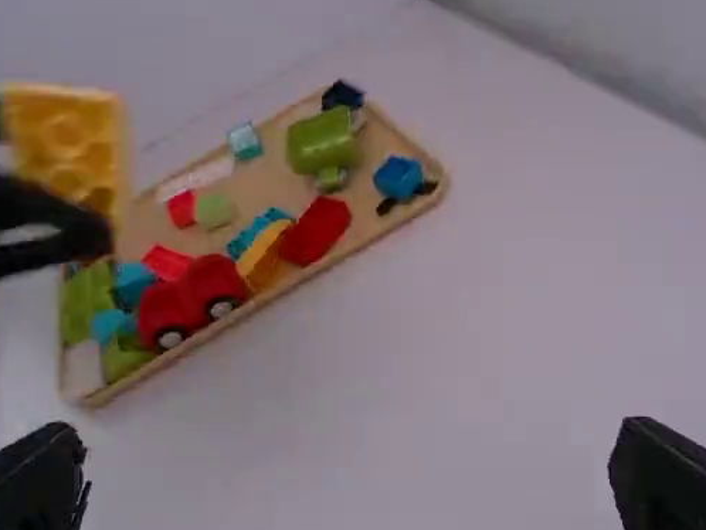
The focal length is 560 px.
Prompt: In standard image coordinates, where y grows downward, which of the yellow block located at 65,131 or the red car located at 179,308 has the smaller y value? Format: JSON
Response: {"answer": "the yellow block"}

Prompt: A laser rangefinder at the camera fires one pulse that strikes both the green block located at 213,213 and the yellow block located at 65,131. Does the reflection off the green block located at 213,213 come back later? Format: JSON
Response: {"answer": "yes"}

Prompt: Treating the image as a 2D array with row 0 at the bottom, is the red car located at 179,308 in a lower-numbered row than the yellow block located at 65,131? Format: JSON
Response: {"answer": "yes"}

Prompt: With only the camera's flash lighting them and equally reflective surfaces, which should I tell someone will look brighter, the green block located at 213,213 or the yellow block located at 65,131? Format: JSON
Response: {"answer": "the yellow block"}

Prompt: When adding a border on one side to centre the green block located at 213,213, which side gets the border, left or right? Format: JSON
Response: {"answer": "left"}

